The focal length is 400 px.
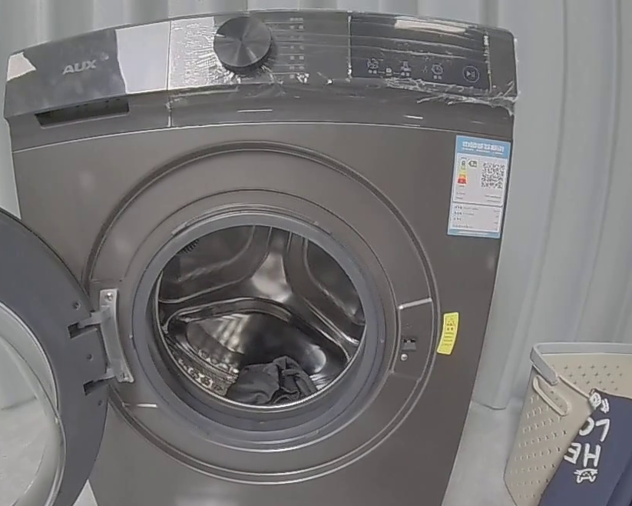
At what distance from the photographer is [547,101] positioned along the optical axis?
95.1 centimetres

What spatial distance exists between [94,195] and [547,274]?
3.777 ft

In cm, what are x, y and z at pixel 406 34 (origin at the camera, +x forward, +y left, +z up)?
(41.4, -9.7, 23.6)

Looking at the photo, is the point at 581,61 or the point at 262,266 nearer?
the point at 262,266

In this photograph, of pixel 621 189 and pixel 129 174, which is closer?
pixel 129 174

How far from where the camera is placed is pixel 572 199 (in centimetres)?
104.0

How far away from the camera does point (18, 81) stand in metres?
0.40

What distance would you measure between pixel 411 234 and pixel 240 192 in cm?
19.7

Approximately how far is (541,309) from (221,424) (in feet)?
3.32

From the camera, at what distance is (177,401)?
49.8 cm

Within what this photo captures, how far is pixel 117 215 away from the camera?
448mm

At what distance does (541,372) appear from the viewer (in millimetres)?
707

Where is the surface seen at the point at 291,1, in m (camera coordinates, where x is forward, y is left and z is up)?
(0.868, 0.047, 0.576)

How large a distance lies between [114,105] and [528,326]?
1.11 metres

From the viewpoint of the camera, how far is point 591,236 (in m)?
1.01

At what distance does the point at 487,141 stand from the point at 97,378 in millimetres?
543

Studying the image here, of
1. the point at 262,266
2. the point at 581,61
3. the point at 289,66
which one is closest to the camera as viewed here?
the point at 289,66

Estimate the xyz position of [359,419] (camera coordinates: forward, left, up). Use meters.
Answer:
(0.507, -0.062, -0.222)

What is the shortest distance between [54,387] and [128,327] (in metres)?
0.12

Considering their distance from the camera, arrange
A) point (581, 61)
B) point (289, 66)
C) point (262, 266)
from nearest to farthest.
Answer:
point (289, 66) < point (262, 266) < point (581, 61)

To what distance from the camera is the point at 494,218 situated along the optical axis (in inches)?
17.88

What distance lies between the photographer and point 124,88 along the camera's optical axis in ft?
1.32

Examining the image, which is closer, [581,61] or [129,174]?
[129,174]
